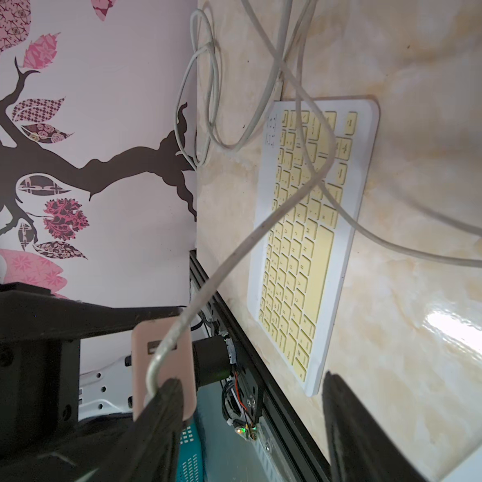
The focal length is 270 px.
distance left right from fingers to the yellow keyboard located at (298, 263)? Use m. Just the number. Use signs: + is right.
+0.046
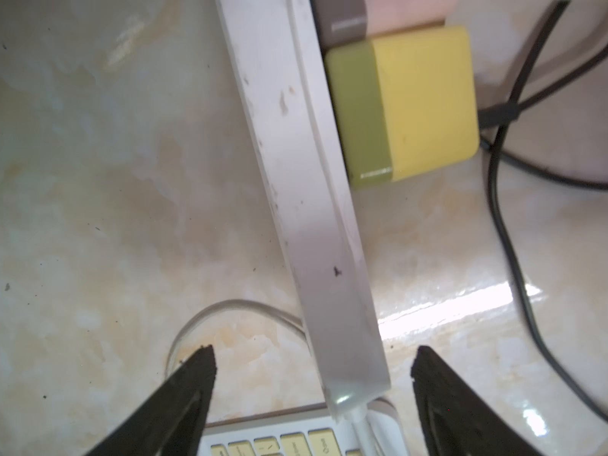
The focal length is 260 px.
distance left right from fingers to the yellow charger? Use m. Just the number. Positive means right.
+0.027
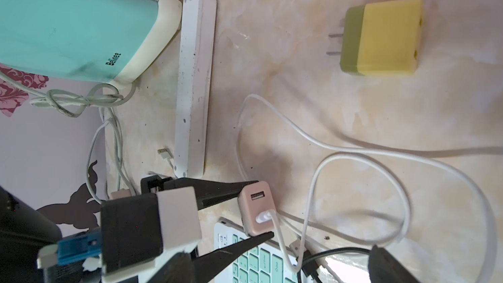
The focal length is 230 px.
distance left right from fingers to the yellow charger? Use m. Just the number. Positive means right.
+0.066
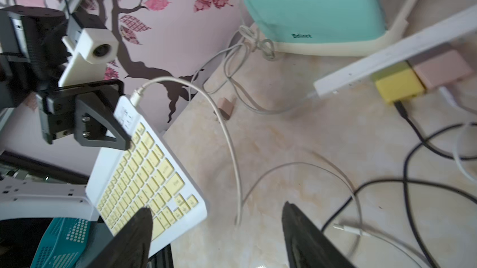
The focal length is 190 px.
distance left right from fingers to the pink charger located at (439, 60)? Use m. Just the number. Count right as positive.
+0.282
